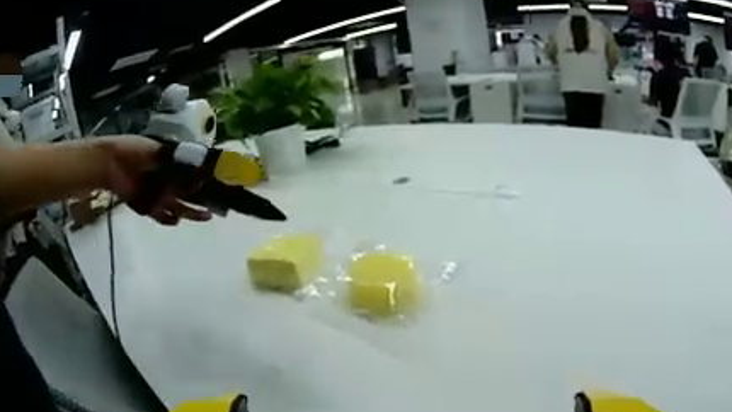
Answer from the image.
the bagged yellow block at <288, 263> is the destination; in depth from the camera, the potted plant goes closer
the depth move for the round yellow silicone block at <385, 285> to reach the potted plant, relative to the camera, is farther
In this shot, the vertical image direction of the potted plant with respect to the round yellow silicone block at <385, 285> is up.
